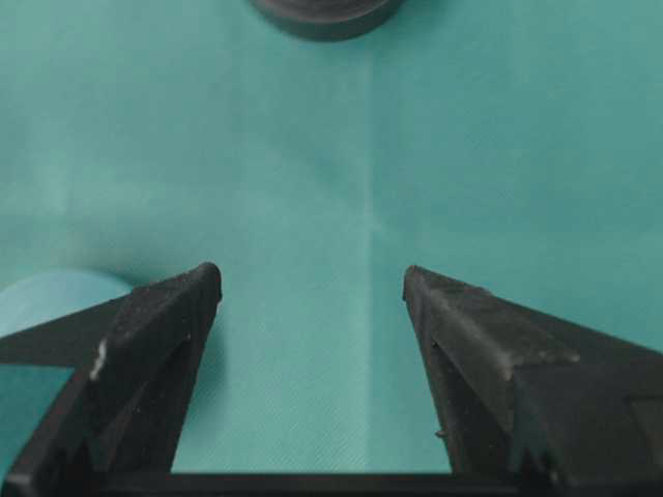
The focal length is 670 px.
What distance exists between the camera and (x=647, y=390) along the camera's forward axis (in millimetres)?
82

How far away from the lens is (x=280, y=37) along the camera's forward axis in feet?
0.78

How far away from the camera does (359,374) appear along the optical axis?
0.768 ft

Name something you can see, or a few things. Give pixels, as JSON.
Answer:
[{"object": "black roll", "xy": [325, 11]}]

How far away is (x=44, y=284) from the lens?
224mm

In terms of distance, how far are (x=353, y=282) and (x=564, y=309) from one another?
7.3 centimetres

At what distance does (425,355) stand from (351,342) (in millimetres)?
96

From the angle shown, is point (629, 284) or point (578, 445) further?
point (629, 284)

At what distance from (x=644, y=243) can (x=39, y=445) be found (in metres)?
0.21

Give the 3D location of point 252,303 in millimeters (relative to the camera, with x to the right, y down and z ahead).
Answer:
(-26, 16, 236)

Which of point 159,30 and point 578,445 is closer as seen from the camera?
point 578,445

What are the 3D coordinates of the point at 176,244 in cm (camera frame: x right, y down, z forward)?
(-5.3, -0.5, 23.8)

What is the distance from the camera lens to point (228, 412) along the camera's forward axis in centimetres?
23.5

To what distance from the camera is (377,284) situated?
235mm

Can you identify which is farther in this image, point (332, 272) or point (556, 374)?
point (332, 272)

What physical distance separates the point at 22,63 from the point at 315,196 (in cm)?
11.6

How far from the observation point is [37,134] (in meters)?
0.24

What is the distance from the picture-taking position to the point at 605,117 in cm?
23.4
